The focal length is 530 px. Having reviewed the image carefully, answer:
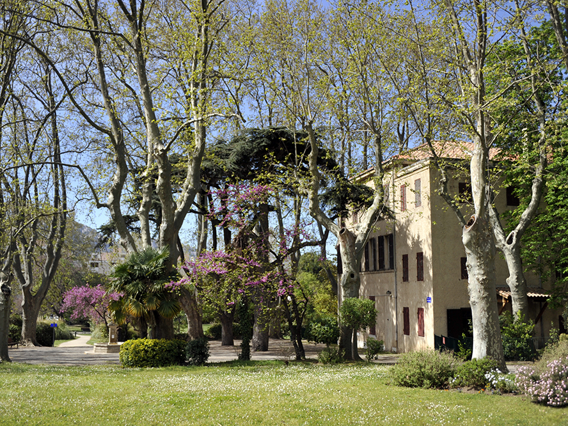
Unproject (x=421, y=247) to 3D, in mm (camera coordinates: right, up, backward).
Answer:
(7008, -1774, -27181)

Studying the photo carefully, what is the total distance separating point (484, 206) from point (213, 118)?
1260 cm

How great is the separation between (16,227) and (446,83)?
64.6 ft

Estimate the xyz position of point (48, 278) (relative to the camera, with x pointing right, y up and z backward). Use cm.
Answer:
(-1358, -378, -3021)

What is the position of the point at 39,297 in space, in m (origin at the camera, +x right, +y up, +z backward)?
(-14.64, -5.08, -31.43)

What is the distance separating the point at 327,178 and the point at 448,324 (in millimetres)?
9206

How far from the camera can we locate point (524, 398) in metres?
11.0

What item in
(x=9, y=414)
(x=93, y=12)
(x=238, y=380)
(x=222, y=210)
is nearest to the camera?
(x=9, y=414)

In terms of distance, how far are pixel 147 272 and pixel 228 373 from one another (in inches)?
214

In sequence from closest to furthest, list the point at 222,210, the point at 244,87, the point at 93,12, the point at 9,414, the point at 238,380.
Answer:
the point at 9,414
the point at 238,380
the point at 93,12
the point at 222,210
the point at 244,87

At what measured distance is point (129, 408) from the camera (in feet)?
34.1

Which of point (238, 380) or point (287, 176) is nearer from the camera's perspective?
point (238, 380)

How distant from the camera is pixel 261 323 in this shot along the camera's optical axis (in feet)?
90.4

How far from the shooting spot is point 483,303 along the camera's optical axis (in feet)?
45.9

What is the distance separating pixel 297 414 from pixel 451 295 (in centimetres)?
1808

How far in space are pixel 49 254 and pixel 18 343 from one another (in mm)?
6771

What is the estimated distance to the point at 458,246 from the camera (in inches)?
1051

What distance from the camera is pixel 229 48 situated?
84.8ft

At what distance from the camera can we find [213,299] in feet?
67.0

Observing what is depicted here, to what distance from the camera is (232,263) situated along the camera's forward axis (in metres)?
20.8

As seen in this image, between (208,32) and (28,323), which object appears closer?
(208,32)

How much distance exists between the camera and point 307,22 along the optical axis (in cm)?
2086

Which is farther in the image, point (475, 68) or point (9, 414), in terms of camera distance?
point (475, 68)
